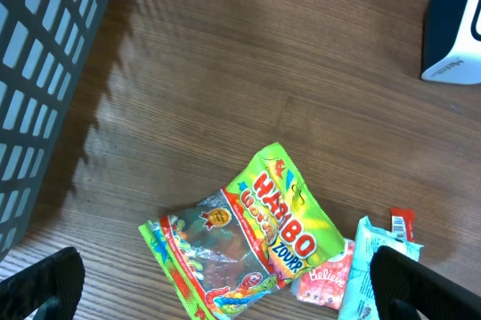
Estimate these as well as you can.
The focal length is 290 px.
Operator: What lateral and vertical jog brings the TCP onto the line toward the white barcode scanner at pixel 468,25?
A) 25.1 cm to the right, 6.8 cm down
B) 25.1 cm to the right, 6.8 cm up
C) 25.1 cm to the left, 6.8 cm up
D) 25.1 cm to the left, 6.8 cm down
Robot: B
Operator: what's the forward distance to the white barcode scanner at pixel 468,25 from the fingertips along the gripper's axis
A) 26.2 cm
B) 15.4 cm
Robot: A
